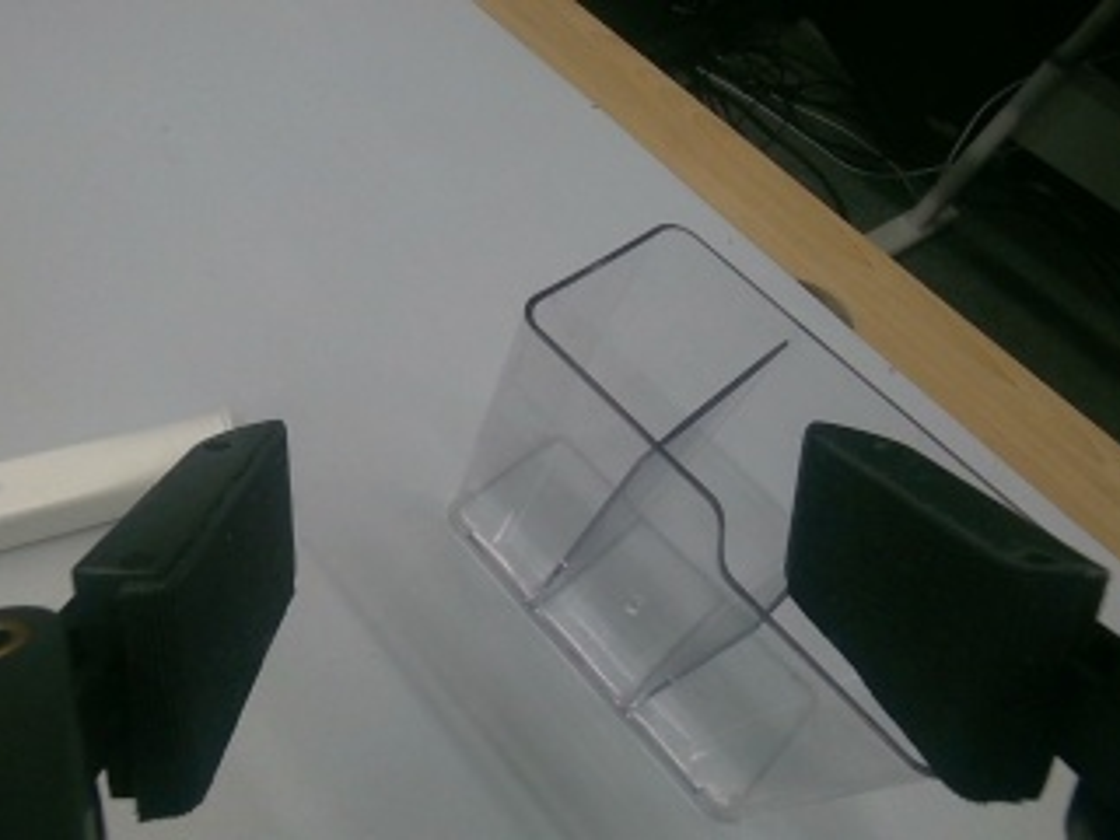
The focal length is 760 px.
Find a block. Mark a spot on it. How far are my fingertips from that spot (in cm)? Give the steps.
Where the fingertips would meet: at (518, 464), depth: about 11.2 cm
Block: at (47, 491), depth: about 20.9 cm
Ahead = object depth - fingertip depth = 20.9 - 11.2 = 9.7 cm
Right of the fingertips: about -12.2 cm
Down from the fingertips: about 1.3 cm
Straight-line distance = sqrt(ahead^2 + right^2 + down^2) = sqrt(9.7^2 + (-12.2)^2 + 1.3^2) = 15.6 cm
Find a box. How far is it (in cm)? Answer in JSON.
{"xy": [670, 540], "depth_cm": 16.9}
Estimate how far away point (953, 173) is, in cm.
144.3
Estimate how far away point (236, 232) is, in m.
0.303
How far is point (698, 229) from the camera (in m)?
0.365
